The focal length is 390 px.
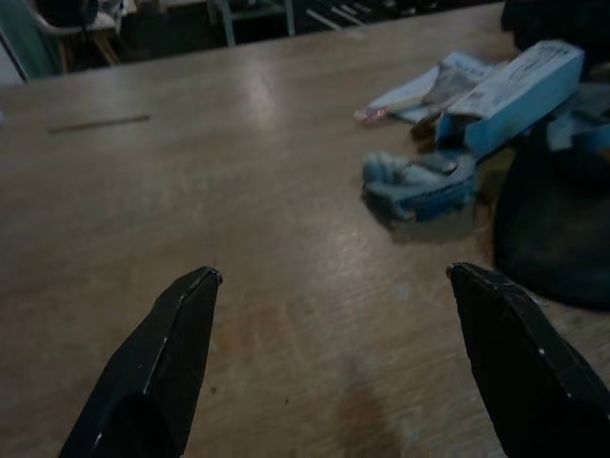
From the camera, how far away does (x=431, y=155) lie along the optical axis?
10.36 inches

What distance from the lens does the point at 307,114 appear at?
0.346 metres

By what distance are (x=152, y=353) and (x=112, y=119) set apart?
0.362m

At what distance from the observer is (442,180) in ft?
0.737

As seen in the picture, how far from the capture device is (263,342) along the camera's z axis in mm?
174

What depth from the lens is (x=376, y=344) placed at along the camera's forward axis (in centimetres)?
16.9

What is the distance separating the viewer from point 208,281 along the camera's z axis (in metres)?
0.099

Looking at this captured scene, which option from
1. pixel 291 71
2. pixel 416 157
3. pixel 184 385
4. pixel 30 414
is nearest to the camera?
pixel 184 385

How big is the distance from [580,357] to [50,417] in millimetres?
184

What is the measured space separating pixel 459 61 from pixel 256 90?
8.09 inches

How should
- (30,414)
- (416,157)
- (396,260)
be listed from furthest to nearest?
1. (416,157)
2. (396,260)
3. (30,414)

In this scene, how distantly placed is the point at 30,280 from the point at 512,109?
305mm

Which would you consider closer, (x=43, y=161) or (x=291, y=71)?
(x=43, y=161)

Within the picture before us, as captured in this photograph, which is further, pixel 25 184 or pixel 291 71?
pixel 291 71

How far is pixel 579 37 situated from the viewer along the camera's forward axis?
12.90 inches

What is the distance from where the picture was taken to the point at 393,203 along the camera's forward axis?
0.728 ft

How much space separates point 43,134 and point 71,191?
0.123 metres

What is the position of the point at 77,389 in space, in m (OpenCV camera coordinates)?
(-0.099, 0.068, 0.165)

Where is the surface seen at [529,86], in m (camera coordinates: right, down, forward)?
(0.144, -0.093, 0.256)

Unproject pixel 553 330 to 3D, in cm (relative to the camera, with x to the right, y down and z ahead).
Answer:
(4.6, 1.9, 7.4)

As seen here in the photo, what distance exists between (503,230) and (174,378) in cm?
18.2

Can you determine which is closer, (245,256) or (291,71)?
(245,256)

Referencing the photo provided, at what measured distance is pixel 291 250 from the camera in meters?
0.218
